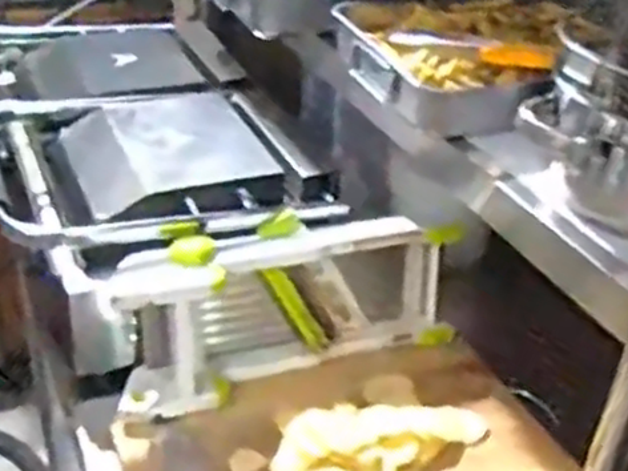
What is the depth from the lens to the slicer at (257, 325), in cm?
90.8
